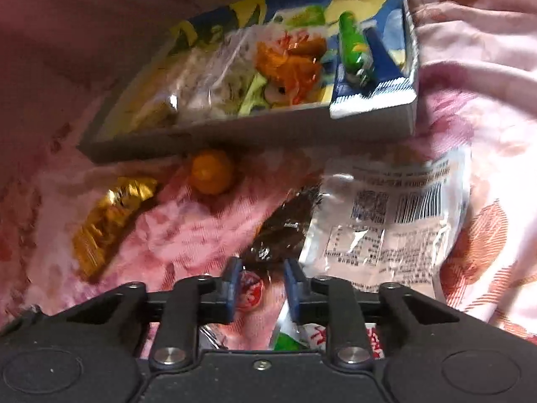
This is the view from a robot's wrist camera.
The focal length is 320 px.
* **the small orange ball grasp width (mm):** 33
